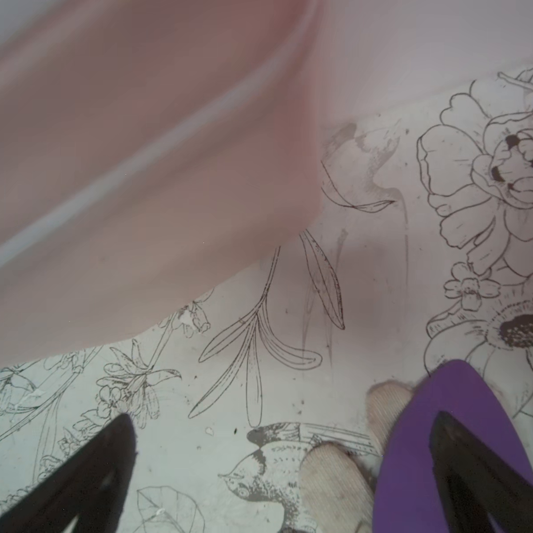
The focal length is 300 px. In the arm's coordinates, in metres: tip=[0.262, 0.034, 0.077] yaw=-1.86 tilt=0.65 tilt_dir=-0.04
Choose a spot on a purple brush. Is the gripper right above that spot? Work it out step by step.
Purple brush: at (415, 443)
Going straight down, the gripper lands at: (305, 383)
Gap right in the image ≈ 0.052 m
Gap up in the image ≈ -0.022 m
Image right, in the arm's axes = (cos(yaw), sin(yaw)) = (cos(-1.86), sin(-1.86)) = (-0.285, -0.958)
Image up, in the arm's axes = (-sin(yaw), cos(yaw)) = (0.958, -0.285)
Move = gap right × image right + gap up × image up = 0.052 × (-0.285, -0.958) + (-0.022) × (0.958, -0.285) = (-0.036, -0.044) m
Goal = tip + move = (0.262, 0.034) + (-0.036, -0.044) = (0.226, -0.010) m
Distance to move = √((-0.036)² + (-0.044)²) = 0.057 m
Lined up (within 0.02 m)? 0.057 ≥ 0.02, so no
